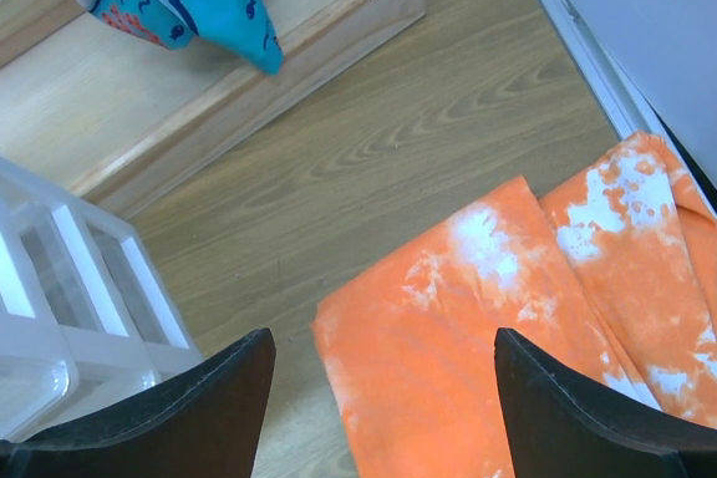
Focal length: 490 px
1. Quick one: is the orange cloth at x=618, y=273 leftward of the tool tip?
No
2. how far in front of the tool tip is the orange cloth at x=618, y=273, along the approach
0.109 meters
